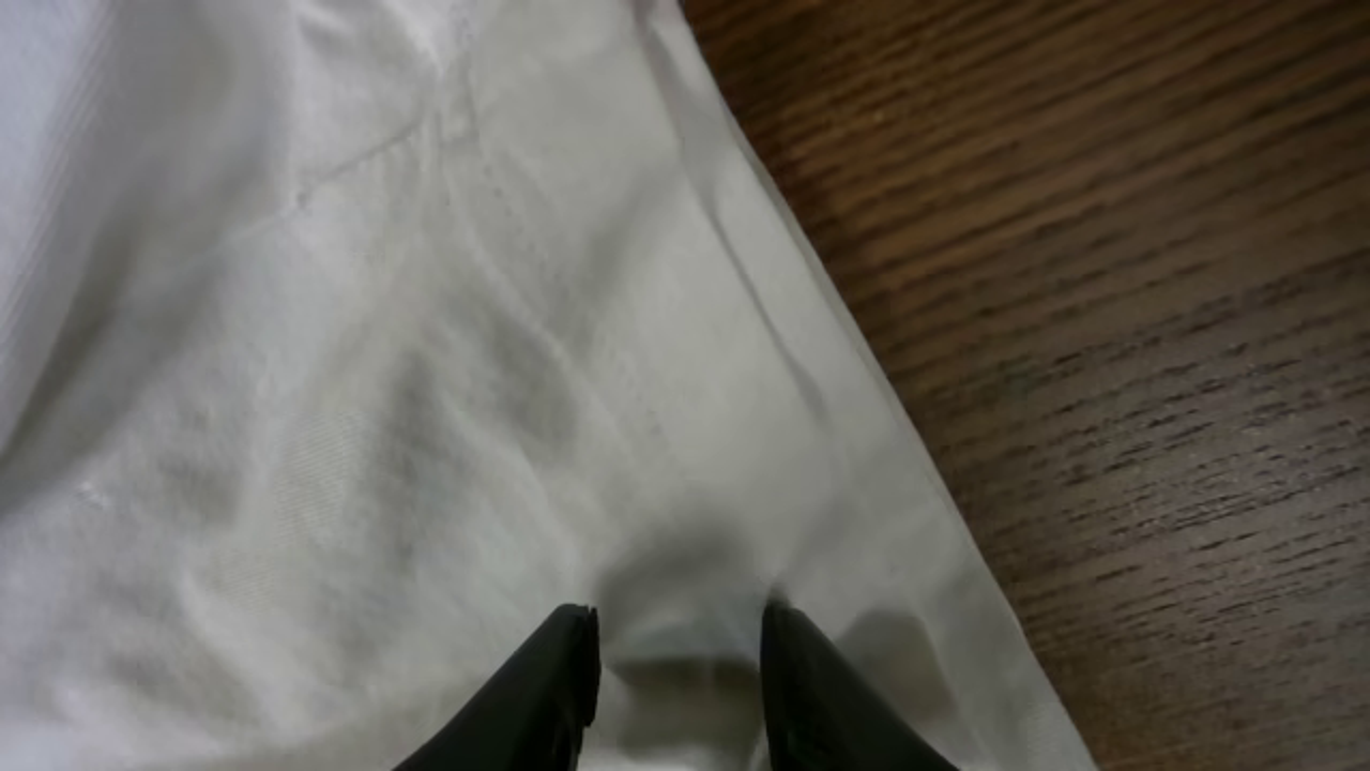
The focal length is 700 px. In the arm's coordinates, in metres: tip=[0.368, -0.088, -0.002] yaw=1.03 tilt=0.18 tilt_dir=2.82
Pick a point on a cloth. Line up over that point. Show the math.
Cloth: at (439, 373)
Going straight down, the gripper lands at: (679, 607)
Error right in the image ≈ -0.034 m
Error up in the image ≈ 0.035 m
Image right, in the arm's axes = (cos(yaw), sin(yaw)) = (cos(1.03), sin(1.03)) = (0.515, 0.857)
Image up, in the arm's axes = (-sin(yaw), cos(yaw)) = (-0.857, 0.515)
Move = error right × image right + error up × image up = -0.034 × (0.515, 0.857) + 0.035 × (-0.857, 0.515) = (-0.048, -0.011) m
Goal = tip + move = (0.368, -0.088) + (-0.048, -0.011) = (0.320, -0.099) m
Length of the move = √((-0.048)² + (-0.011)²) = 0.049 m
Lined up before moving (within 0.02 m)? 0.049 ≥ 0.02, so no
